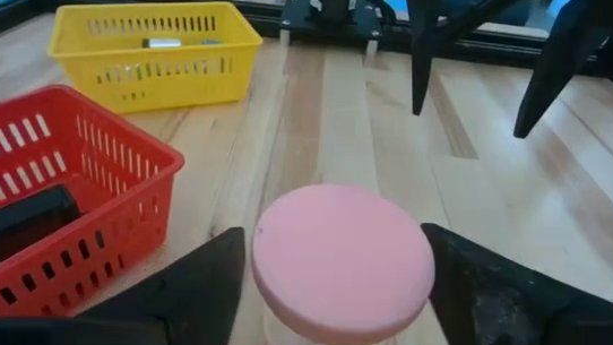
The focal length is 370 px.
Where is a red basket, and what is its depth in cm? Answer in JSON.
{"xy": [42, 140], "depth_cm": 21.4}
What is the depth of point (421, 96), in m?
0.19
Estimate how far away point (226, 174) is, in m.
0.25
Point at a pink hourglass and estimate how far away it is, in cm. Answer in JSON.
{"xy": [343, 269], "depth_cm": 8.1}
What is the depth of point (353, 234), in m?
0.09
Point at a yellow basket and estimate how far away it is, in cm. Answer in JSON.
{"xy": [137, 78], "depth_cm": 27.8}
